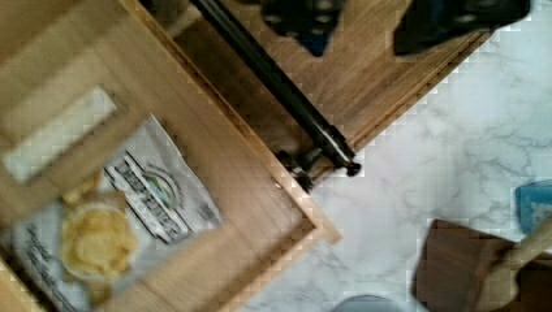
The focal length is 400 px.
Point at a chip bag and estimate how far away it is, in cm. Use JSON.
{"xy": [123, 215], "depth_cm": 37.4}
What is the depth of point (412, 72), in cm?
43.4
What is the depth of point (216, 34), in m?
0.430
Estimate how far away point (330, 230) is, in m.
0.330
